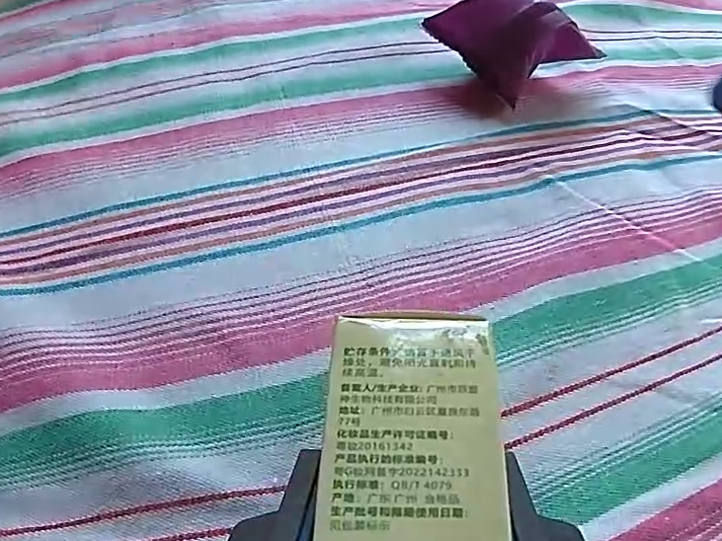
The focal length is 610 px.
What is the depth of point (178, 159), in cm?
19.0
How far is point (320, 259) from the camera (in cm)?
16.5
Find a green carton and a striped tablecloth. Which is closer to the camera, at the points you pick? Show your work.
Green carton: pixel (410, 500), depth ≈ 8.8 cm
Striped tablecloth: pixel (714, 311), depth ≈ 16.1 cm
Depths: 8.8 < 16.1
Answer: green carton
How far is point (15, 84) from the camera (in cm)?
22.0
